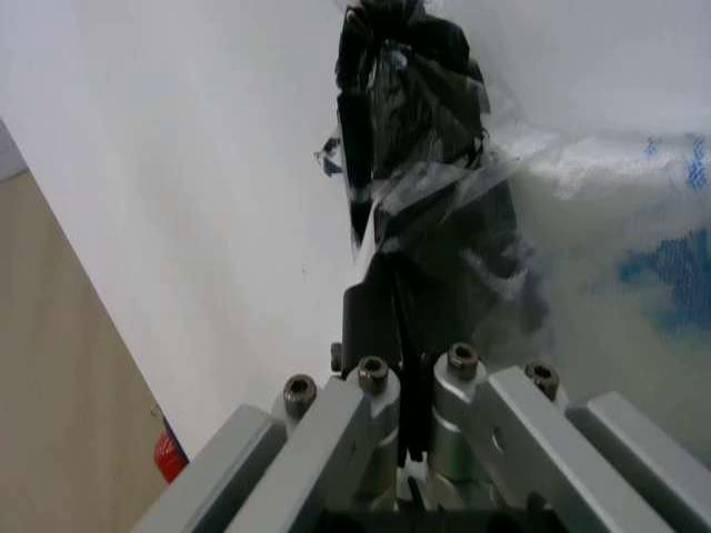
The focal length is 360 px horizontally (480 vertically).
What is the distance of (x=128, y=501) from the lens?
173.2 cm

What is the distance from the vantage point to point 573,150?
12.1 centimetres

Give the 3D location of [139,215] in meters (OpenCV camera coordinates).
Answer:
(-0.255, -0.047, 0.430)

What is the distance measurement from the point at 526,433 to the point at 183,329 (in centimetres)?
48.2

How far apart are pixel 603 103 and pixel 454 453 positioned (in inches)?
3.89

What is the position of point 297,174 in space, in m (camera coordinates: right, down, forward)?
(-0.035, -0.044, 0.229)

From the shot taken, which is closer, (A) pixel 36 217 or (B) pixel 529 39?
(B) pixel 529 39

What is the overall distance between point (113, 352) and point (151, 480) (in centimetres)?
51.5

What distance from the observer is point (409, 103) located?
0.13 meters

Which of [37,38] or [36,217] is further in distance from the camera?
[36,217]

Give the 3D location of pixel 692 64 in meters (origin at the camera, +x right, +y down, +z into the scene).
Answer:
(0.099, -0.044, 0.104)

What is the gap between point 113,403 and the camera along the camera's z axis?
5.712 ft

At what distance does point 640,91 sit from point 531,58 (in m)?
0.03

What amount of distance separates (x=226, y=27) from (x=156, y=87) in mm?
116

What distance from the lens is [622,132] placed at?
113 mm

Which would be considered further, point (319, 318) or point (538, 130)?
point (319, 318)

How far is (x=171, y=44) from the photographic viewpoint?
26.6cm

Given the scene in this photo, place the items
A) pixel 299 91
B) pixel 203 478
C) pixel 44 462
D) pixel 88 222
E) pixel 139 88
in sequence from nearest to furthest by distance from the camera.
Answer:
pixel 203 478
pixel 299 91
pixel 139 88
pixel 88 222
pixel 44 462

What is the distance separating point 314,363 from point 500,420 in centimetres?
23.1

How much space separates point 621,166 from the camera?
0.368ft

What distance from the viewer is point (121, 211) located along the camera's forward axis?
465 millimetres

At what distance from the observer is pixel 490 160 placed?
0.400ft

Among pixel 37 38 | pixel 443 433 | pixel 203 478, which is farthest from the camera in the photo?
pixel 37 38
